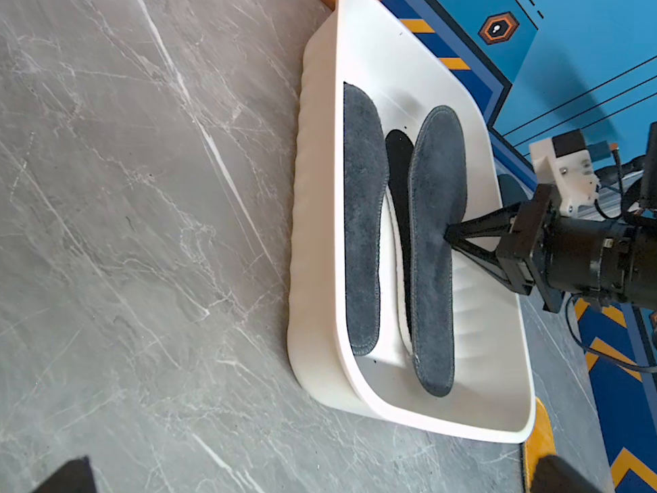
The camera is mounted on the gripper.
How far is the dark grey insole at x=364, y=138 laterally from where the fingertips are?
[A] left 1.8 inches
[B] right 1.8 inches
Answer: B
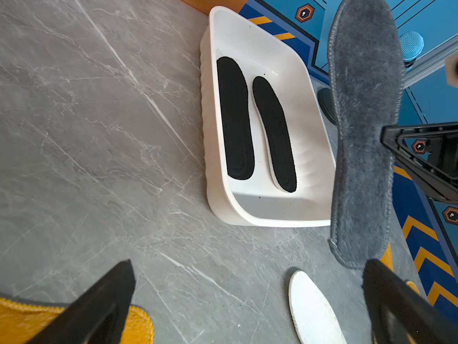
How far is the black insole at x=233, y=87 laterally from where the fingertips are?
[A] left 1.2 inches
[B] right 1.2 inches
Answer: A
